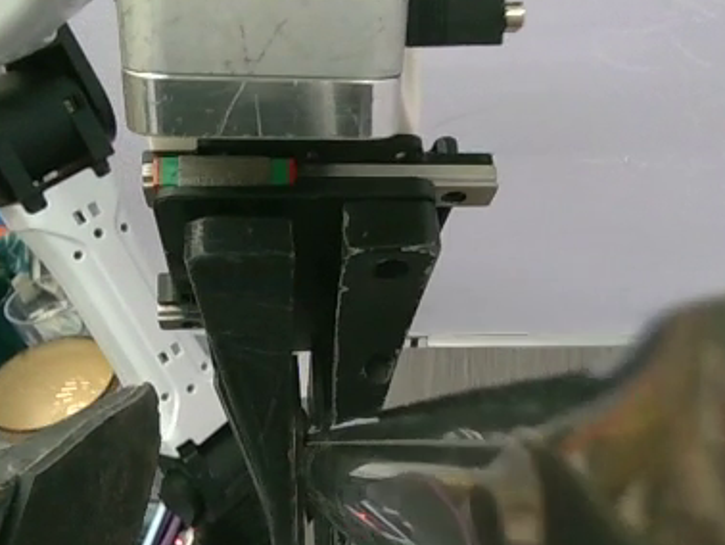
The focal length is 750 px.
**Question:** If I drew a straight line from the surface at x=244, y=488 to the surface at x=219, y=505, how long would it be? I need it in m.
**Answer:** 0.023 meters.

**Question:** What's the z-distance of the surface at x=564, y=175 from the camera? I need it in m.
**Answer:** 0.715 meters.

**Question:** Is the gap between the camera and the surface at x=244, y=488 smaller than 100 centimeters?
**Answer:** Yes.

